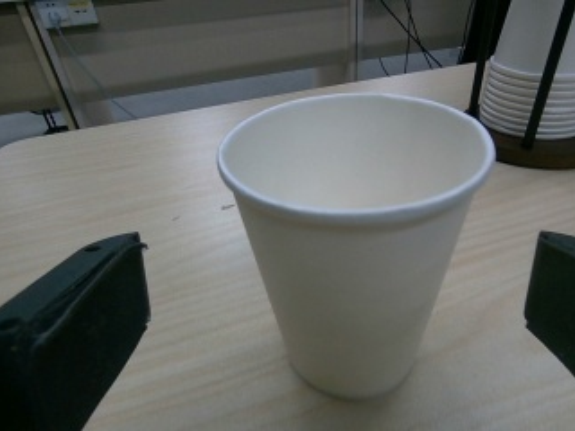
Hey, which is nearer the camera, the spot at 194,406 or the spot at 99,92?
Should be the spot at 194,406.
Camera-to-spot at 338,180 range? (Unit: m)
It's roughly 0.15 m from the lens.
Can you tell if the spot at 187,17 is more than 2 m away from the camera?
no
Is the spot at 227,52 at a shallower depth than the spot at 230,90?
yes
Distance, the spot at 194,406 to the spot at 99,92? (Unit: m)
1.54 m
What's the camera's distance to the spot at 128,413? (Unit: m)
The camera is 0.14 m from the spot at 128,413.
